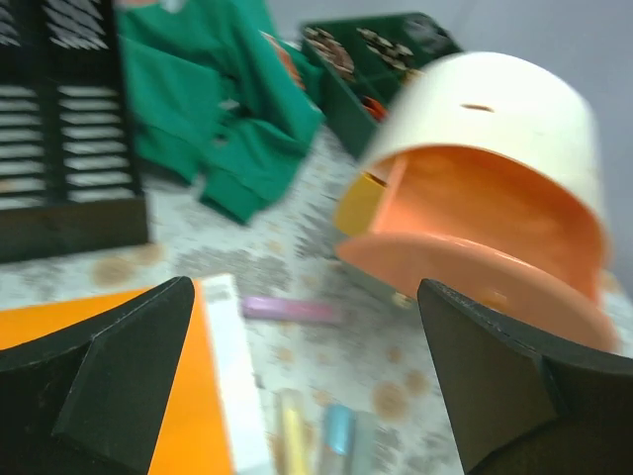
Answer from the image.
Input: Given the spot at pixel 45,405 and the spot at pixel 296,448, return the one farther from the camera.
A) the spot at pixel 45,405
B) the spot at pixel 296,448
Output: B
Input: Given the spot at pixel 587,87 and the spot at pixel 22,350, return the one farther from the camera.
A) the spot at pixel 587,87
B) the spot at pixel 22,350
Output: A
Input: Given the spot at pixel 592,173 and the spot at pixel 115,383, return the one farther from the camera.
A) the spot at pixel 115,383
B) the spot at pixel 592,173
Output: B
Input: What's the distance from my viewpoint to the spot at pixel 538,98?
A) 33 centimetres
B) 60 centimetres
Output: A
